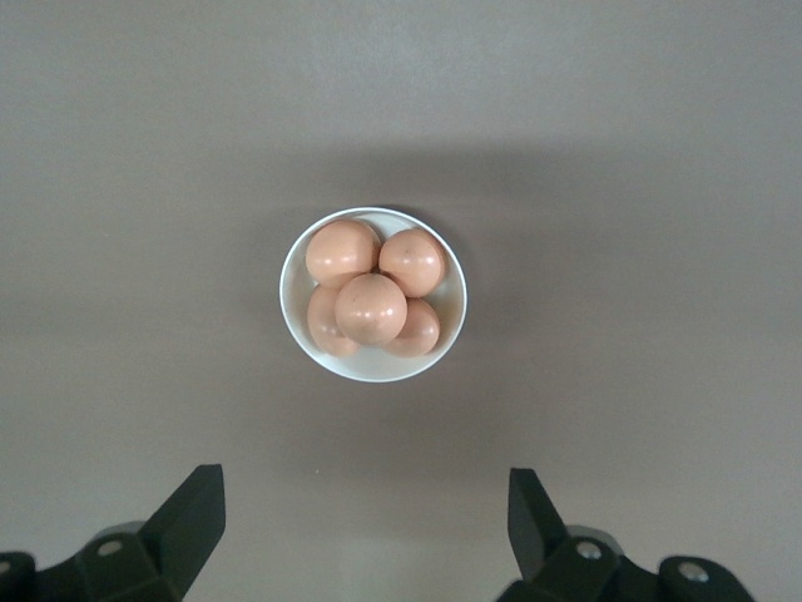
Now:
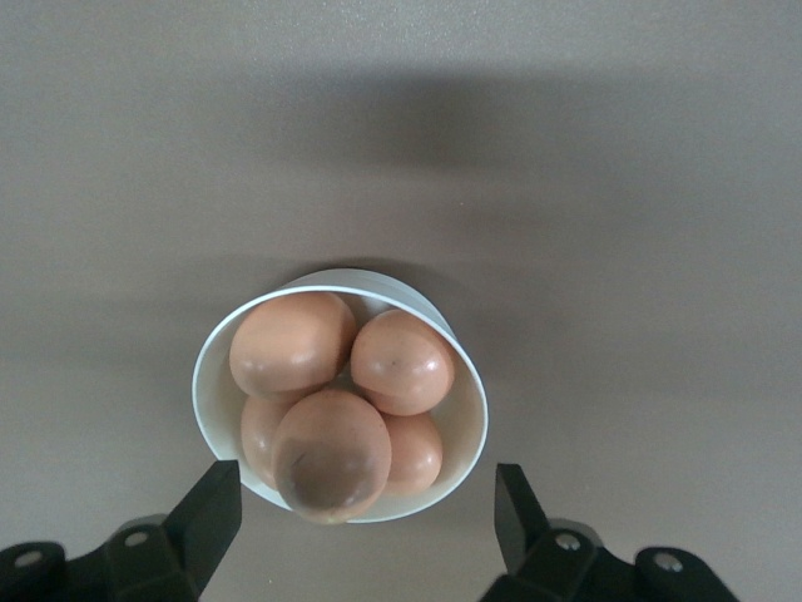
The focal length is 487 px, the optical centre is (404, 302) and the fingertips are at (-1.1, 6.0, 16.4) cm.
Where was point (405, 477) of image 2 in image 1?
[415, 335]
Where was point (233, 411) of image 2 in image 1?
[303, 308]
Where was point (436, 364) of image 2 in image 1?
[433, 259]
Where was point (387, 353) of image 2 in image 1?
[402, 246]
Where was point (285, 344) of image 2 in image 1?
[339, 247]
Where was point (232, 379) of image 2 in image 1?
[306, 273]
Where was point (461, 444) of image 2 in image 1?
[451, 323]
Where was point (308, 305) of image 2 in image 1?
[353, 227]
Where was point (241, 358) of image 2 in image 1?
[312, 257]
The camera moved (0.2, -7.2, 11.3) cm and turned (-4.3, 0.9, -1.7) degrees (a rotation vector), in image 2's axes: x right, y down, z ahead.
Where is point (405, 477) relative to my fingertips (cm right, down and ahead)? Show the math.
Same point in image 1: (415, 335)
Lens distortion: small
With the camera's turn undone = (415, 335) rotated by (4.3, -0.9, 1.7) degrees = (407, 299)
Shift in y = 299 − 477 = -178 px
Pixels from centre = 299 − 302 = -3 px
Depth = (focal length × move down − pixels from centre × move ahead) / shift = (487 × (-7.2) − (-3) × 11.3) / (-178) = (-3506.4 − (-33.9)) / (-178) = -3472.5 / (-178) = 19.5 cm
Right of the camera = (x − centre x) × depth / focal length = (405 − 404) × 19.5 / 487 = 0.0 cm
Down from the camera = (y − centre y) × depth / focal length = (477 − 302) × 19.5 / 487 = 7.0 cm
From the fingertips = (right, down, depth) − fingertips = (0.0, 7.0, 19.5) − (-1.1, 6.0, 16.4) = (1.1, 1.0, 3.1) cm
Between the fingers? no
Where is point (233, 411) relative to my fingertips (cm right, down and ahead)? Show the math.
Same point in image 1: (303, 308)
Lens distortion: small
With the camera's turn undone = (303, 308) rotated by (4.3, -0.9, 1.7) degrees = (295, 268)
Shift in y = 268 − 411 = -143 px
Pixels from centre = 268 − 302 = -34 px
Depth = (focal length × move down − pixels from centre × move ahead) / shift = (487 × (-7.2) − (-34) × 11.3) / (-143) = (-3506.4 − (-384.2)) / (-143) = -3122.2 / (-143) = 21.8 cm
Right of the camera = (x − centre x) × depth / focal length = (233 − 404) × 21.8 / 487 = -7.7 cm
Down from the camera = (y − centre y) × depth / focal length = (411 − 302) × 21.8 / 487 = 4.9 cm
From the fingertips = (right, down, depth) − fingertips = (-7.7, 4.9, 21.8) − (-1.1, 6.0, 16.4) = (-6.6, -1.1, 5.4) cm
Between the fingers? no
